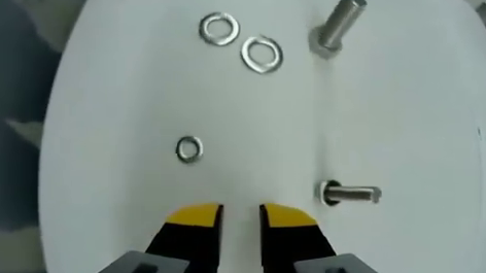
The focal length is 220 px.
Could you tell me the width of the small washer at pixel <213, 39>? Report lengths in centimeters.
The small washer at pixel <213, 39> is approximately 3.5 centimeters in width.
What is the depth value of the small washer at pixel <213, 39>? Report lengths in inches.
The small washer at pixel <213, 39> is at a depth of 6.9 inches.
